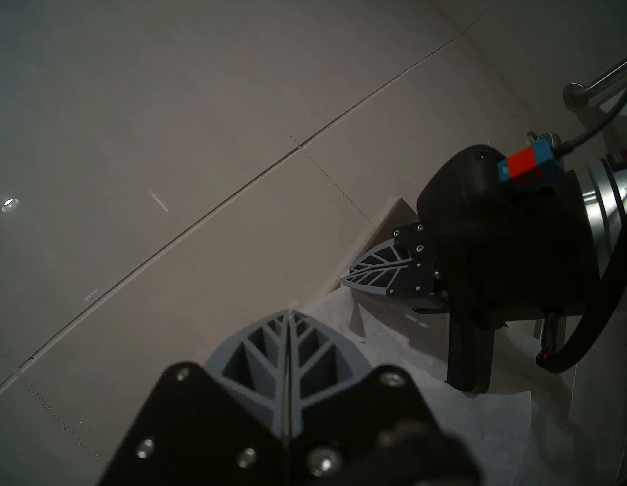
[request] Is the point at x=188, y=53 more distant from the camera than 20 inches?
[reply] No.
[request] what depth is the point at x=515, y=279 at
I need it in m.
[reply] Roughly 0.133 meters.
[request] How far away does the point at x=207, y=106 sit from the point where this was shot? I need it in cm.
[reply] Roughly 26.6 centimeters.
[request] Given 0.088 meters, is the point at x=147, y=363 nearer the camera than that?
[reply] No.
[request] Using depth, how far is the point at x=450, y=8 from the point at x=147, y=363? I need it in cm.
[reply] Roughly 112.9 centimeters.
